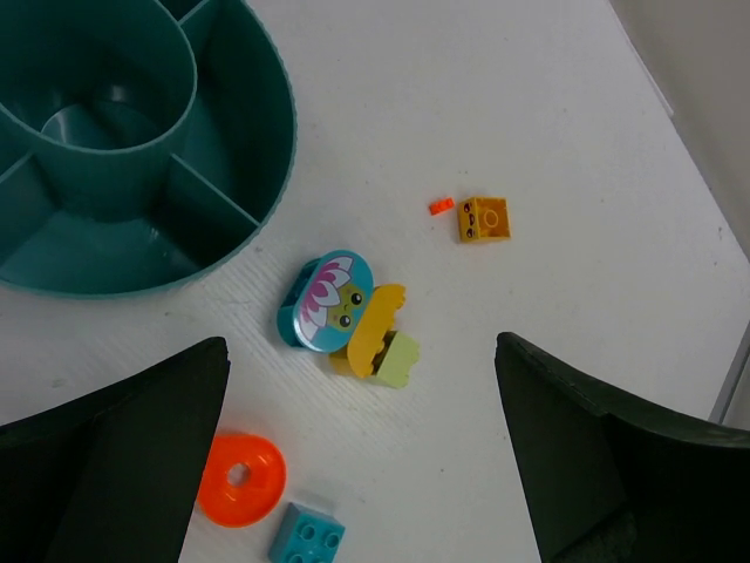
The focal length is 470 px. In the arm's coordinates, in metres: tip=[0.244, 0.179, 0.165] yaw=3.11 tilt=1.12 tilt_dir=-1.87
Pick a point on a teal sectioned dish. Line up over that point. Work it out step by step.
Teal sectioned dish: at (147, 110)
Where the gripper would land: (255, 355)
Error right in the picture ≈ -0.068 m
Error up in the picture ≈ 0.114 m
Picture right, in the arm's axes = (cos(yaw), sin(yaw)) = (cos(3.11), sin(3.11)) = (-1.000, 0.032)
Picture up, in the arm's axes = (-sin(yaw), cos(yaw)) = (-0.032, -1.000)
Move = error right × picture right + error up × picture up = -0.068 × (-1.000, 0.032) + 0.114 × (-0.032, -1.000) = (0.064, -0.116) m
New position = tip + move = (0.244, 0.179) + (0.064, -0.116) = (0.308, 0.063) m
Length of the move = √(0.064² + (-0.116)²) = 0.132 m
Lined up to begin with (within 0.02 m)? 0.132 ≥ 0.02, so no
